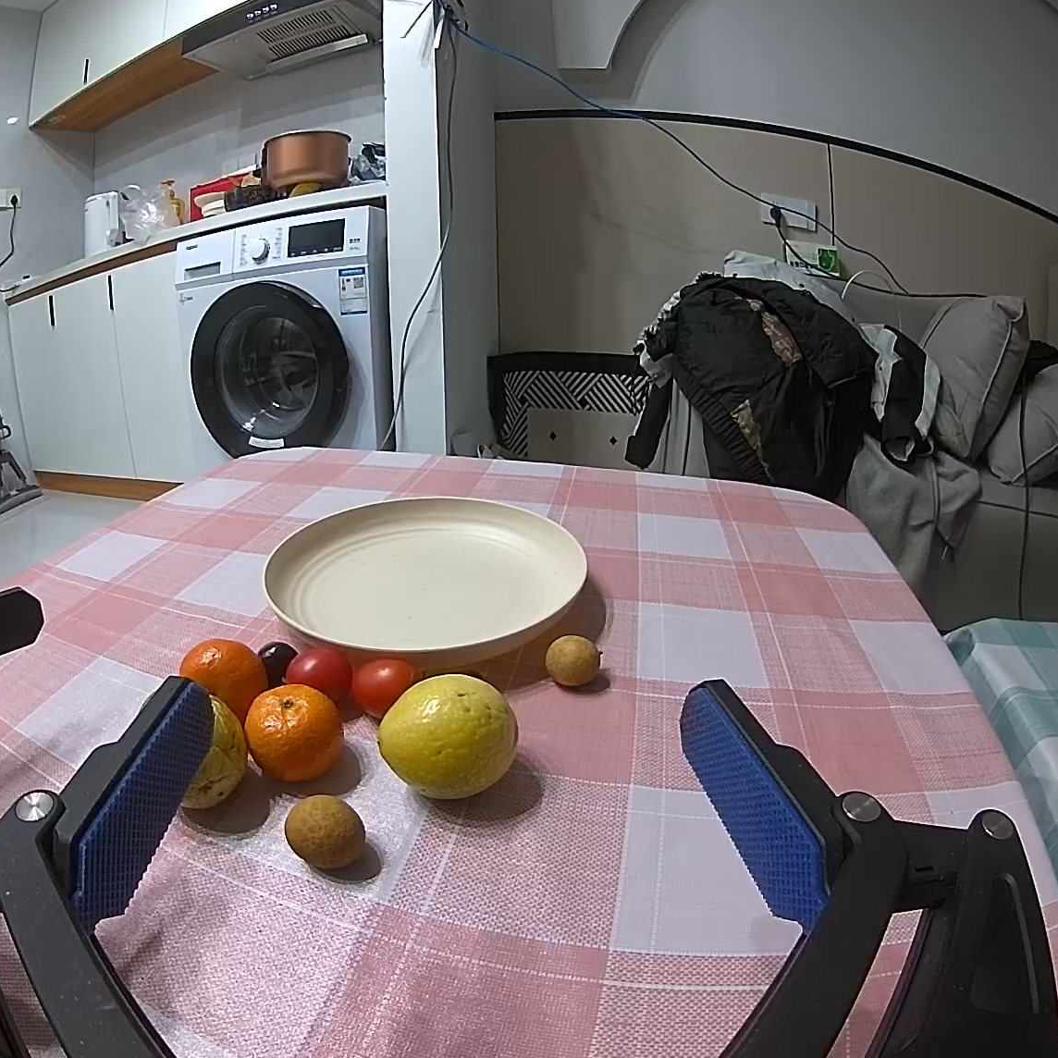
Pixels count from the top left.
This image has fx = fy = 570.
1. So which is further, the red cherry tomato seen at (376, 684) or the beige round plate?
Depth comparison of the red cherry tomato seen at (376, 684) and the beige round plate: the farther is the beige round plate.
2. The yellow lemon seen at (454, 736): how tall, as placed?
In this pose, the height of the yellow lemon seen at (454, 736) is 4.8 cm.
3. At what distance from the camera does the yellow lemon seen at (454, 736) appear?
From the look of it, the yellow lemon seen at (454, 736) is 18.7 cm from the camera.
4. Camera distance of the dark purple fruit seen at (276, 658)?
The dark purple fruit seen at (276, 658) appears at a camera distance of 26.4 cm.
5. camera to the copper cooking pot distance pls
The copper cooking pot lies at roughly 119.0 cm from the camera.
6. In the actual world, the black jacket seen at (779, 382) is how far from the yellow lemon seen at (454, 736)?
The direct distance between the black jacket seen at (779, 382) and the yellow lemon seen at (454, 736) works out to 83.6 cm.
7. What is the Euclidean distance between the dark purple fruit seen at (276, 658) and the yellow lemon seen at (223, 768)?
The real-world distance between the dark purple fruit seen at (276, 658) and the yellow lemon seen at (223, 768) is approximately 8.0 cm.
